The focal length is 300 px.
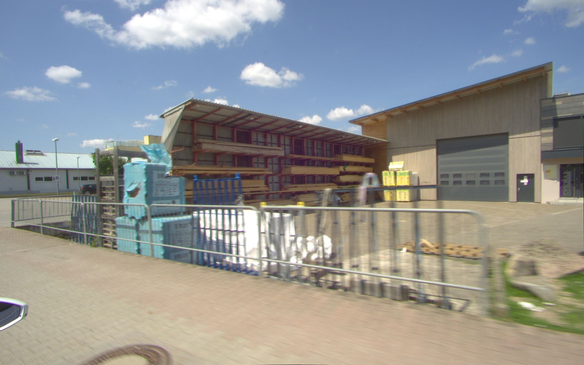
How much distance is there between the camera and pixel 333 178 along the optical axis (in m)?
27.2

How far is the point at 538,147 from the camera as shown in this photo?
2295 cm

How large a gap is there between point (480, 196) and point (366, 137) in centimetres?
1210

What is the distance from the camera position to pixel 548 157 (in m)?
22.0

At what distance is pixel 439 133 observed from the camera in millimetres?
27507

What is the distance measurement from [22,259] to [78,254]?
959 mm

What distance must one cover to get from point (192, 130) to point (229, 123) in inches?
91.8

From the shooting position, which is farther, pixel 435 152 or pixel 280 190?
pixel 435 152

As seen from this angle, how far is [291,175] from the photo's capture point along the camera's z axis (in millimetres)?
21317

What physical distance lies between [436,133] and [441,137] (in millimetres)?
537

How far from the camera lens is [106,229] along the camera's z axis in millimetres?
8608

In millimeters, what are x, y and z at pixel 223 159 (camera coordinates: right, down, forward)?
(-4202, -1693, 18305)

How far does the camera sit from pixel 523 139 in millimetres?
23534

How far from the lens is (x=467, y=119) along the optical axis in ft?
85.2

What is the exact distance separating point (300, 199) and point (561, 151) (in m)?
19.0

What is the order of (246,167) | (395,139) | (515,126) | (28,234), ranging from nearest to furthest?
1. (28,234)
2. (246,167)
3. (515,126)
4. (395,139)

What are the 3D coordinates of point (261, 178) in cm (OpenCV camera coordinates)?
(-213, -63, 2074)

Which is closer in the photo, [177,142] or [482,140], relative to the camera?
[177,142]

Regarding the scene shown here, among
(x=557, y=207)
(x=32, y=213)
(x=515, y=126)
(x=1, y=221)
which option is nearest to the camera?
(x=32, y=213)

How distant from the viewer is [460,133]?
86.6 feet

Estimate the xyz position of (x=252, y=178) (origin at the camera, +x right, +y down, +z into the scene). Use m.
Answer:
(-2.66, -0.61, 19.87)

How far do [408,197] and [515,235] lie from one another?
55.8ft

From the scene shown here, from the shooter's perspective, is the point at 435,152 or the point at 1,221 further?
the point at 435,152
